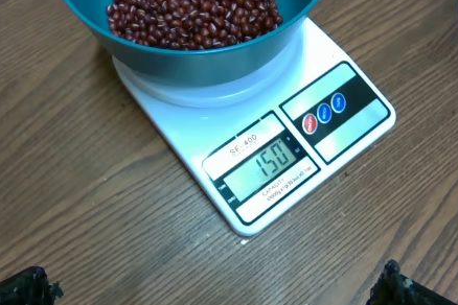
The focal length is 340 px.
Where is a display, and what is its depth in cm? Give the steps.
Pixel: (269, 162)
Edge pixels: (231, 191), (287, 147)
Apparent size = sqrt((287 - 231)^2 + (191 - 147)^2) = 71 px
Real size ≈ 5.1 cm
Depth = focal length * real size / apparent size = 340 * 5.1 / 71 = 24.4 cm
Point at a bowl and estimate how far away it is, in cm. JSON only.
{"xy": [176, 67], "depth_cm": 18.5}
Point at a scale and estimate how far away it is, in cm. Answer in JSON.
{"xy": [264, 133], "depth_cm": 24.3}
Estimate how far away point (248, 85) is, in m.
0.23
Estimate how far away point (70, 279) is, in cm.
23.0
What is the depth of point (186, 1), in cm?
23.1
